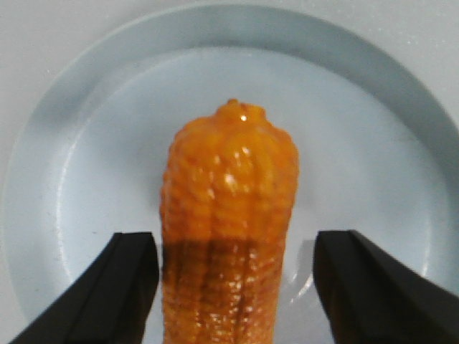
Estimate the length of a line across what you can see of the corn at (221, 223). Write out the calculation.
Physical size ≈ 3.9 cm
Edges: (161, 217), (286, 230)
Apparent size = √((286 − 161)² + (230 − 217)²) = 126 px
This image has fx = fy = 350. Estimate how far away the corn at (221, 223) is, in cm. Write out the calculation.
Distance = focal length × physical size ÷ apparent size = 350 × 3.9 ÷ 126 = 10.8 cm
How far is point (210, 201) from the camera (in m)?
0.100
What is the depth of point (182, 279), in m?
0.109
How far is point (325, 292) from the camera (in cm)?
10.1
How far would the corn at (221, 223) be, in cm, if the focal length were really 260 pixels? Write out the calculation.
Distance = focal length × physical size ÷ apparent size = 260 × 3.9 ÷ 126 = 8.0 cm
